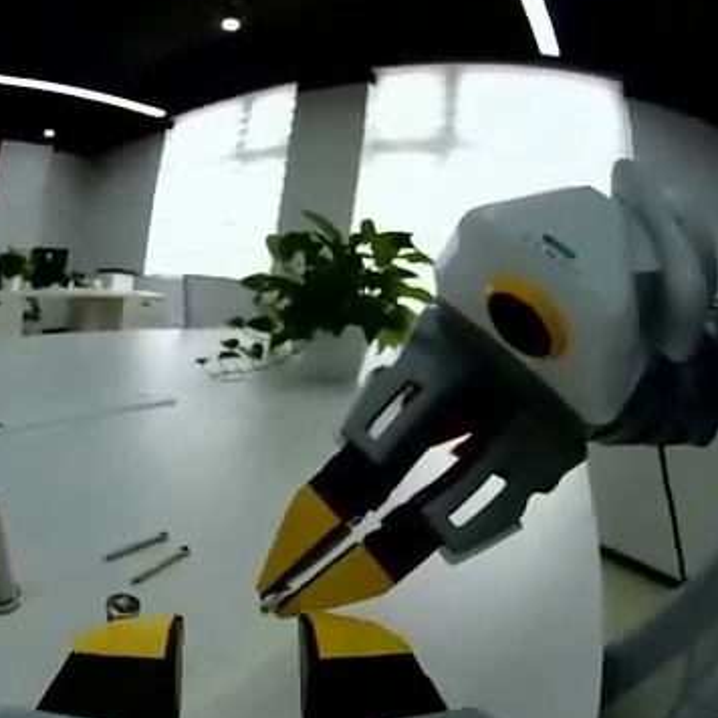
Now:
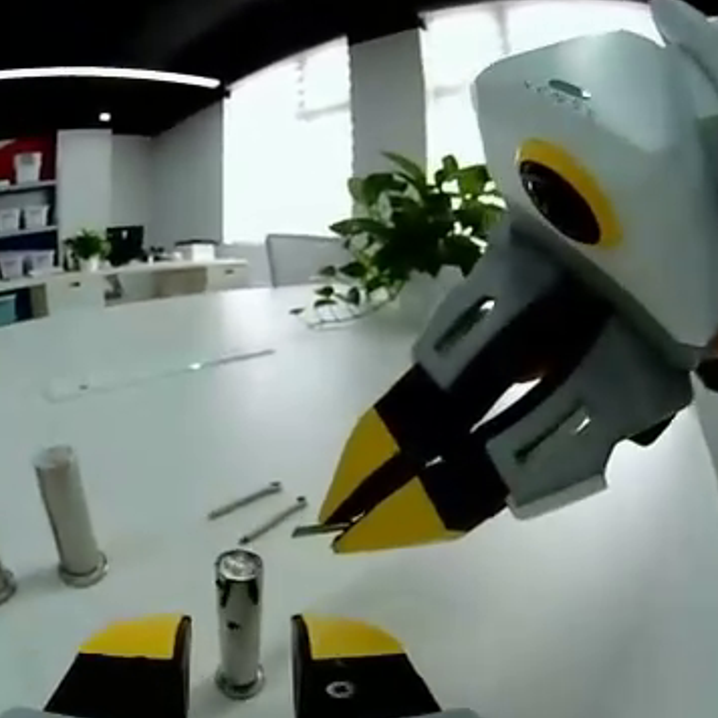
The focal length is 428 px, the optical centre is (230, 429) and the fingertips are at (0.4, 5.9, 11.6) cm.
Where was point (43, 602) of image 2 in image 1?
out of view
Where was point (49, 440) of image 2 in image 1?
out of view
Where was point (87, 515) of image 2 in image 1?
[6, 552]
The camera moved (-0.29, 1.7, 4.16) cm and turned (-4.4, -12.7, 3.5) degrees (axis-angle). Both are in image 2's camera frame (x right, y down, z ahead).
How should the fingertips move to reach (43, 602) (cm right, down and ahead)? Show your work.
In image 1: out of view, so can't triangulate
Depth ≈ 17.2 cm
Right of the camera ≈ -8.6 cm
Down from the camera ≈ 7.9 cm
From the fingertips = (right, down, depth) - fingertips = (-8.6, 7.9, 17.2) - (0.4, 5.9, 11.6) = (-9.0, 2.0, 5.6) cm
Between the fingers? no
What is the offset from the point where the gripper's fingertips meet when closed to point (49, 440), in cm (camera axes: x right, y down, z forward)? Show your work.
In image 1: out of view, so can't triangulate
Depth ≈ 32.6 cm
Right of the camera ≈ -14.7 cm
Down from the camera ≈ 0.9 cm
From the fingertips = (right, down, depth) - fingertips = (-14.7, 0.9, 32.6) - (0.4, 5.9, 11.6) = (-15.1, -5.0, 21.0) cm
Between the fingers? no
